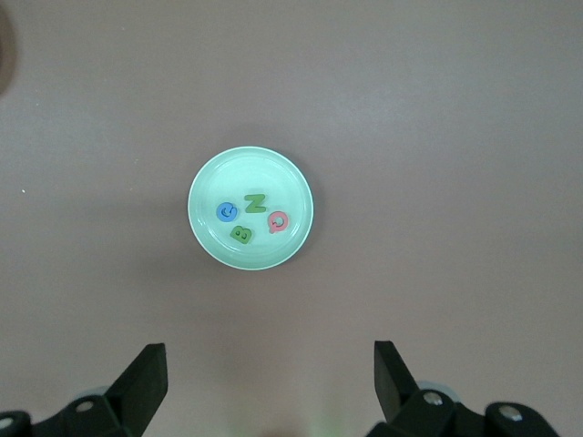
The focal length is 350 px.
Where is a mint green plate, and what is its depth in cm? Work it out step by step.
Pixel: (250, 198)
Edges: (188, 208), (312, 208)
Span in pixels = 312 - 188 = 124 px
True span ≈ 19.8 cm
Depth = focal length × true span / span in pixels = 350 × 19.8 / 124 = 55.9 cm
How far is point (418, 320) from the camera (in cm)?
61.3
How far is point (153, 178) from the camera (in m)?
0.574
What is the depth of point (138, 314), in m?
0.623
